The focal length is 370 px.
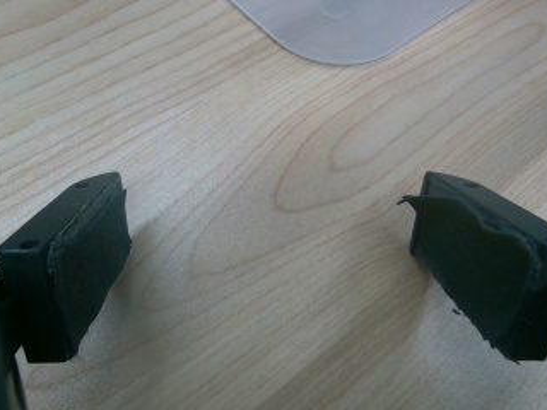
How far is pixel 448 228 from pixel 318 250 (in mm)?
33

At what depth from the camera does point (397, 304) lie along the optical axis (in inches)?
3.91

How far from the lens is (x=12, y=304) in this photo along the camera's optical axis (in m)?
0.059

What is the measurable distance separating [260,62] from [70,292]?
9.9 centimetres

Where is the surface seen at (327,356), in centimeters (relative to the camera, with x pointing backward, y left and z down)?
(-9.3, -1.3, 3.7)

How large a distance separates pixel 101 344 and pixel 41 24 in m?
0.119

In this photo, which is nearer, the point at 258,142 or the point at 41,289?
the point at 41,289

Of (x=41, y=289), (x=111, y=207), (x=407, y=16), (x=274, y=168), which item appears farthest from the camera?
(x=407, y=16)

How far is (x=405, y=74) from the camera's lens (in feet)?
0.434

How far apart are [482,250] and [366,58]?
8.5 cm

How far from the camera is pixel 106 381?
0.282 feet

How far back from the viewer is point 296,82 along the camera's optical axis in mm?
127

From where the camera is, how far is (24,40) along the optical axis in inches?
5.02

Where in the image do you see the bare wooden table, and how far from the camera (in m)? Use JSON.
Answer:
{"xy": [241, 135], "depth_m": 0.117}

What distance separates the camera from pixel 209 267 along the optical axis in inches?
3.90

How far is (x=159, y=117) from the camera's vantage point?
0.118 metres

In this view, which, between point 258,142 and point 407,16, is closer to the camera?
point 258,142

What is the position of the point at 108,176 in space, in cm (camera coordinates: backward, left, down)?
(-8.7, 4.0, -0.7)
